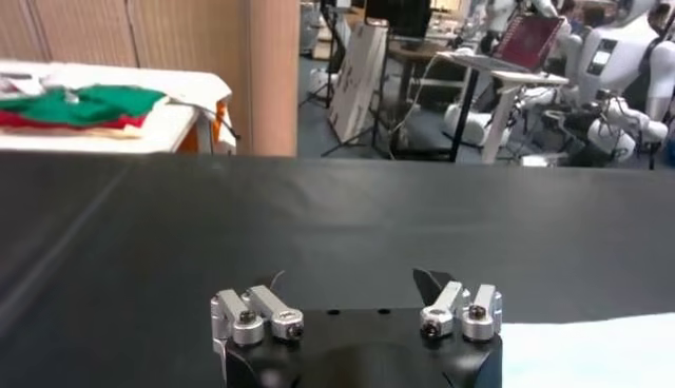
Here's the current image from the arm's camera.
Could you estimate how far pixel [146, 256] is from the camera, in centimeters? roughly 35.6 cm
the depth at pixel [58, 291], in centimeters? roughly 30.9 cm
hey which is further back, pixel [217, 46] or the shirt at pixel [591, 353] pixel [217, 46]
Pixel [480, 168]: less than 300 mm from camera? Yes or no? no
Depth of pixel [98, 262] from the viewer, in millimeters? roughly 343 mm
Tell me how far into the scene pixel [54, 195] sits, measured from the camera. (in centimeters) roughly 42.8 cm
